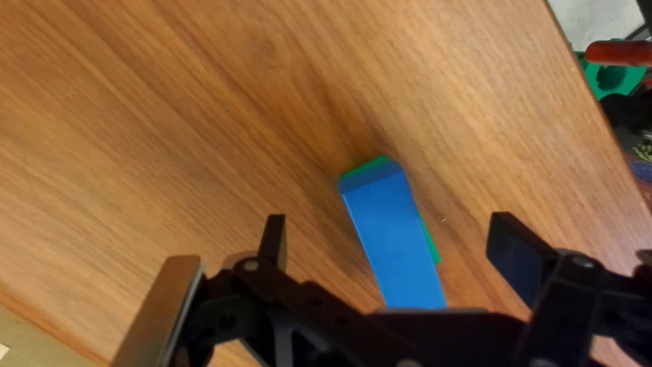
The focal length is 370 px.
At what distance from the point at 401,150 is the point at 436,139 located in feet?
0.07

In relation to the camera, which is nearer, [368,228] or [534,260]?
[534,260]

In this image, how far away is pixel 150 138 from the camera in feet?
0.63

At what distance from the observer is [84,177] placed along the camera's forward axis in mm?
197

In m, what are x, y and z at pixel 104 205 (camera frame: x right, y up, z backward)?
(-0.121, -0.011, -0.204)

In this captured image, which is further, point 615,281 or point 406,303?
point 406,303

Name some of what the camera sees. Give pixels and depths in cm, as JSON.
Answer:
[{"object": "blue block", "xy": [392, 239], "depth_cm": 17.1}]

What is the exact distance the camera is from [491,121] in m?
0.20

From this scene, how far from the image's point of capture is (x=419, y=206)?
220mm

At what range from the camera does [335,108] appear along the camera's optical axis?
7.63 inches

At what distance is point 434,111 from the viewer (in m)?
0.20

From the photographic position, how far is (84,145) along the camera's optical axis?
19.0cm

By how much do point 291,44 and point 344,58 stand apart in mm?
27

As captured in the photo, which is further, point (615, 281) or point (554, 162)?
point (554, 162)

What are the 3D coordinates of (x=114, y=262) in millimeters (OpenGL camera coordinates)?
(-124, -45, -218)

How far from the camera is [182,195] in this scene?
0.20 metres

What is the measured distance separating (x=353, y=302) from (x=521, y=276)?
0.415ft

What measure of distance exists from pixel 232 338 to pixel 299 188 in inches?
4.16
